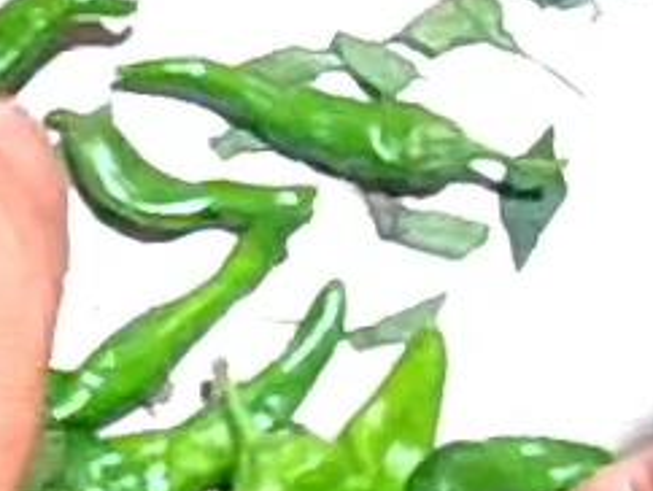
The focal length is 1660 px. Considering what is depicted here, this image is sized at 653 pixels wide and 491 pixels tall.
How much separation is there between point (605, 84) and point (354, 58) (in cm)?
7.5

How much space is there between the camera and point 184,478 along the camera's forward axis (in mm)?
484

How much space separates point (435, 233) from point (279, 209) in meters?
0.053

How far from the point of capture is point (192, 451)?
48.5 centimetres

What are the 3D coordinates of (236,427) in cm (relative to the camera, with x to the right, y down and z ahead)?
(-2.6, 5.2, 47.8)

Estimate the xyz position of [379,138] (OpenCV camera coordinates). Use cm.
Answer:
(1.5, -3.1, 48.6)

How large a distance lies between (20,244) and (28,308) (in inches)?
0.70

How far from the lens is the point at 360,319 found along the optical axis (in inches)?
19.77

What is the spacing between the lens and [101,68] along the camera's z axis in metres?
0.505

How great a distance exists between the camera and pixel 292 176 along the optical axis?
50.3 centimetres

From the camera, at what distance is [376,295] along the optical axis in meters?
0.503

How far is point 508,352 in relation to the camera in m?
0.506

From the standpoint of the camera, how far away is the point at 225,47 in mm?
504

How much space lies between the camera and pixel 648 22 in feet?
1.660

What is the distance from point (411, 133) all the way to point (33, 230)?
0.126m

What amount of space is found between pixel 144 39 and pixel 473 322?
132 millimetres

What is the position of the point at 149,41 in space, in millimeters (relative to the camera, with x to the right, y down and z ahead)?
(-54, -63, 504)

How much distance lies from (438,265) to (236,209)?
0.212 ft
